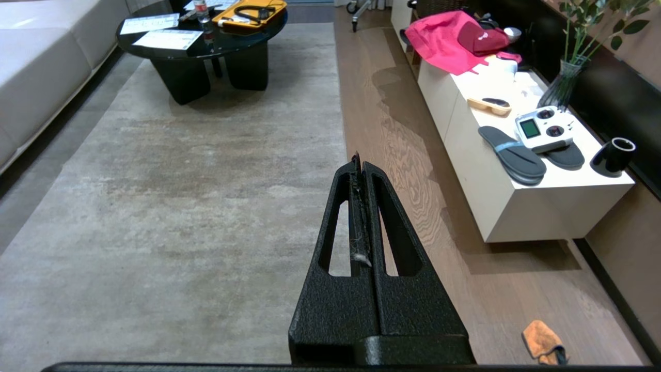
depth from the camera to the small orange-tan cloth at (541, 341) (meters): 1.05
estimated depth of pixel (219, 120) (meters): 1.88
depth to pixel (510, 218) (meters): 1.11
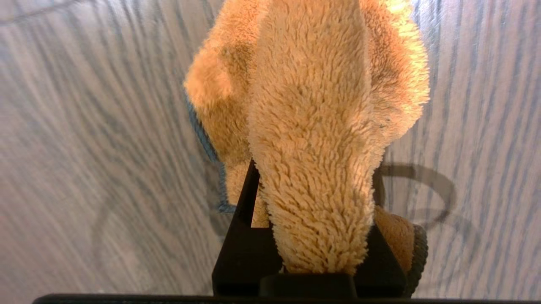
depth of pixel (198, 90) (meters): 0.11
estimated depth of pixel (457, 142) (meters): 0.13
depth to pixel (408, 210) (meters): 0.14
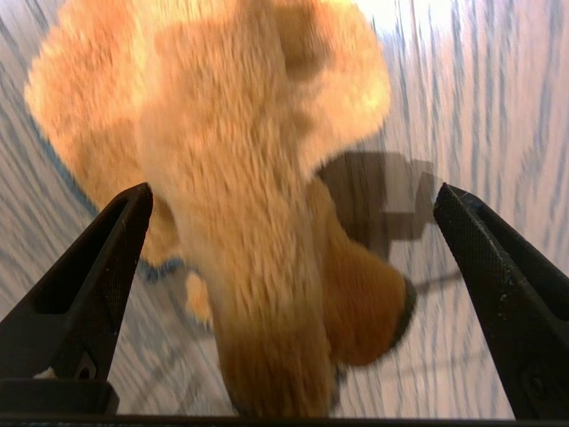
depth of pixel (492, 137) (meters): 0.13
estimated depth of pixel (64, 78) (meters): 0.11
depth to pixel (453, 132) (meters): 0.13
